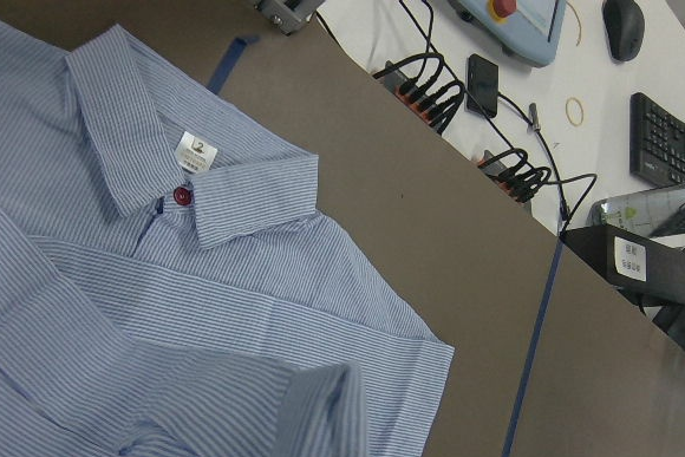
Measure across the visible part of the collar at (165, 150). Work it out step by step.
True size ≈ 15.3 cm
Edge pixels: (77, 92), (276, 223)
Size in the image = √((276 − 77)² + (223 − 92)²) = 238 px
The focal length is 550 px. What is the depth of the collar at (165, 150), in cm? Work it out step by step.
Depth = focal length × true size / size in the image = 550 × 15.3 / 238 = 35.4 cm
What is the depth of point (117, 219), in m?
0.348
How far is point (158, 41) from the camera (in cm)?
37.4
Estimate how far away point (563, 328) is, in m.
0.595
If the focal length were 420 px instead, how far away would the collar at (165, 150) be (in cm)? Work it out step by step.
Depth = focal length × true size / size in the image = 420 × 15.3 / 238 = 27.0 cm
